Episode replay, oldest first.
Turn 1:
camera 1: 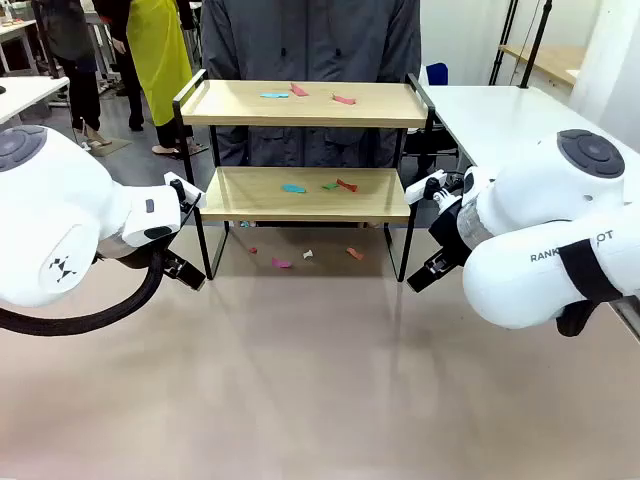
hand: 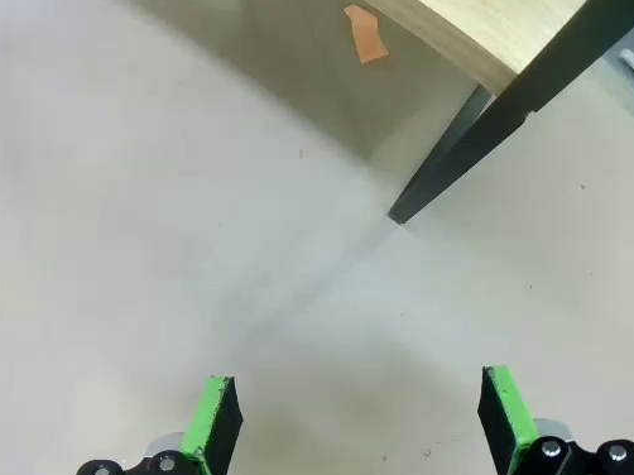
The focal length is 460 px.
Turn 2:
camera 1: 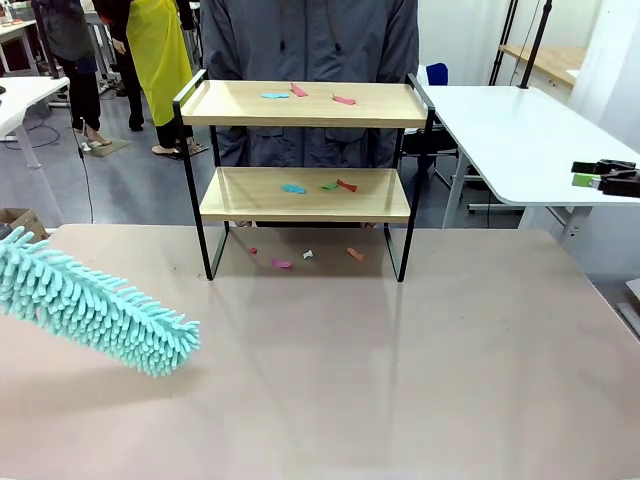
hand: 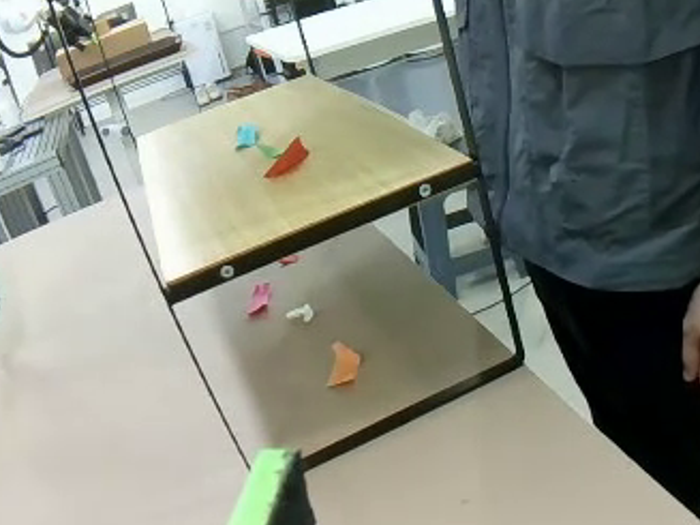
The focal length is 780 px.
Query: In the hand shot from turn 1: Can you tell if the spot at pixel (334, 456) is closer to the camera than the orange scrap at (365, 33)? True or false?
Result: true
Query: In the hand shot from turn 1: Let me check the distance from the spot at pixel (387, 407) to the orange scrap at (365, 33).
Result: The distance separating the spot at pixel (387, 407) and the orange scrap at (365, 33) is roughly 0.240 metres.
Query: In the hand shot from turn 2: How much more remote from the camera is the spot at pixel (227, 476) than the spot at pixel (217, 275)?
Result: The additional distance from the camera to the spot at pixel (227, 476), beyond the spot at pixel (217, 275), is 0.083 metres.
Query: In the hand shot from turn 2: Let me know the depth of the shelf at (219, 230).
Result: The distance between the lens and the shelf at (219, 230) is 0.490 metres.
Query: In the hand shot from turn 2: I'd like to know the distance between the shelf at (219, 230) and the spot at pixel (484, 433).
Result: The segment joining the shelf at (219, 230) and the spot at pixel (484, 433) has a length of 0.216 metres.
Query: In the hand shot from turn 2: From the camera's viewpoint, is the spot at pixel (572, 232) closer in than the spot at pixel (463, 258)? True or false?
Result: true
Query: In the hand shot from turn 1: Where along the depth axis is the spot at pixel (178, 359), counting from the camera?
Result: The spot at pixel (178, 359) has a depth from the camera of 0.245 metres.
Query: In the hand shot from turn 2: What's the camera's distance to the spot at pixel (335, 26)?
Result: Along the camera's viewing axis, the spot at pixel (335, 26) is 2.117 metres out.
